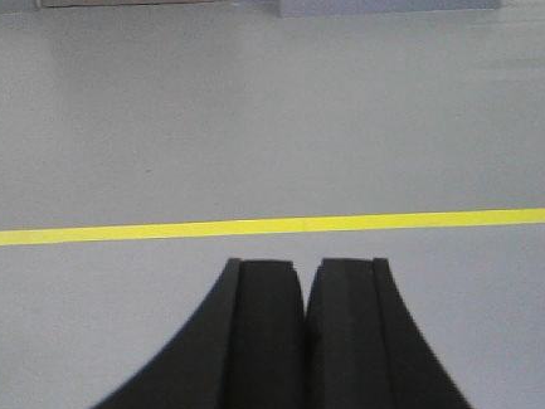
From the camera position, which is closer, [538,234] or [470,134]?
[538,234]

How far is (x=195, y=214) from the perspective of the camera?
1.63 meters

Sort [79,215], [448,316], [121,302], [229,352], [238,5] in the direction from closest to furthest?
[229,352]
[448,316]
[121,302]
[79,215]
[238,5]

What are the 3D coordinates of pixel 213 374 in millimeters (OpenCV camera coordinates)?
(-8, 23, 88)

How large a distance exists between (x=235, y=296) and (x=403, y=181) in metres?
1.58

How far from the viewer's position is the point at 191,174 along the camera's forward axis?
70.05 inches

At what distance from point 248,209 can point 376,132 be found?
1.658 feet

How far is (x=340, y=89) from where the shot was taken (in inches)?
83.02

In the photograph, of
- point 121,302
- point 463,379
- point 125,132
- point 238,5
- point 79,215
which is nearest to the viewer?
point 463,379

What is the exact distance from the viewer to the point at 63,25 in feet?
9.41

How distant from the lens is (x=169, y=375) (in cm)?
8.8

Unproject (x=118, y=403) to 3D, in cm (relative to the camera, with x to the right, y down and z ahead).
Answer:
(-1.9, 2.5, 8.3)

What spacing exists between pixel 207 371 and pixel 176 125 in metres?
1.98

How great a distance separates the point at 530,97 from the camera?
1.94 metres

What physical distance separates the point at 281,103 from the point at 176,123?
0.35 m

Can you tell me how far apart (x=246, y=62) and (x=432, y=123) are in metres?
0.82

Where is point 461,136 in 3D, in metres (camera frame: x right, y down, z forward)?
(0.557, -0.199, 1.799)

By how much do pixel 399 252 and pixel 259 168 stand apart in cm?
52.4

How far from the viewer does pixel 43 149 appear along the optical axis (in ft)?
6.50

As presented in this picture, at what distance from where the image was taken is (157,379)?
87 mm

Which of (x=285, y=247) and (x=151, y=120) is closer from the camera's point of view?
(x=285, y=247)

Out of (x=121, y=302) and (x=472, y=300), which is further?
(x=121, y=302)

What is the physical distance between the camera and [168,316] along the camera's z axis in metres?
1.36
